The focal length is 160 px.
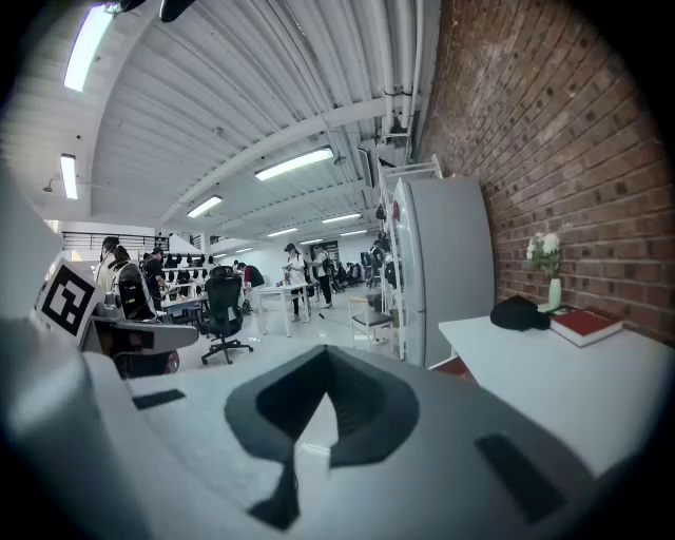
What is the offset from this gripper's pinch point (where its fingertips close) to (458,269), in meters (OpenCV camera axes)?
(0.783, -0.067, 0.704)

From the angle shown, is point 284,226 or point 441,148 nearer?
point 441,148

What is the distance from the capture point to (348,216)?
397.9 cm

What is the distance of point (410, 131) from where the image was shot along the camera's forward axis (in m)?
1.398

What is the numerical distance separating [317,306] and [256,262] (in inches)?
82.85

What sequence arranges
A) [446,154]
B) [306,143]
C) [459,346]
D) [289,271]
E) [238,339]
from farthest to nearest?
[289,271]
[238,339]
[306,143]
[446,154]
[459,346]

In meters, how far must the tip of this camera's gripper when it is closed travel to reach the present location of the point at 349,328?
2.454

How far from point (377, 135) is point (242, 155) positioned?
2.003 meters

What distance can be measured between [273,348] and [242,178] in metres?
2.920

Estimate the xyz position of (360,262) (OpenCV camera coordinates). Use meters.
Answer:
(0.834, -0.265, 4.284)

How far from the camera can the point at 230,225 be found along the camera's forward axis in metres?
4.000

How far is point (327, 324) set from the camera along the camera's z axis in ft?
8.785

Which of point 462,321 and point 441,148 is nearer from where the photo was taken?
point 462,321

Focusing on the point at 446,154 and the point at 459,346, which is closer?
the point at 459,346

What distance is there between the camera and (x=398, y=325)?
1.555 meters

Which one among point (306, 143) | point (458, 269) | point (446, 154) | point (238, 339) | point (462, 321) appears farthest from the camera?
point (238, 339)

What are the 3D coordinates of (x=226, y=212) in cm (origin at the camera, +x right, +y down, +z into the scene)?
(-268.4, -154.8, 360.4)

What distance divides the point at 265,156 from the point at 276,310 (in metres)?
3.272

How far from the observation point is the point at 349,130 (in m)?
1.781

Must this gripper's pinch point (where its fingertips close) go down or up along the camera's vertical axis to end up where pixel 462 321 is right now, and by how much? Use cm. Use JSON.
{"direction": "down", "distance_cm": 14.5}

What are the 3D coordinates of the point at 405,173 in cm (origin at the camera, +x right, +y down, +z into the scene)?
(74.4, -96.3, 133.2)

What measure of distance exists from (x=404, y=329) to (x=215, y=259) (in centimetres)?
557.6

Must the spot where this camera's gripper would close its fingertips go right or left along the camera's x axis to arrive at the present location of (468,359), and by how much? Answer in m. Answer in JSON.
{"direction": "right", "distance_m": 0.373}

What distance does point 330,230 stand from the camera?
13.519 feet

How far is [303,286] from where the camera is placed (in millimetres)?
2748

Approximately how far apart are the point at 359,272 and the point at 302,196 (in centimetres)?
237.6

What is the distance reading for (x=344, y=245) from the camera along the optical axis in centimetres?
443.5
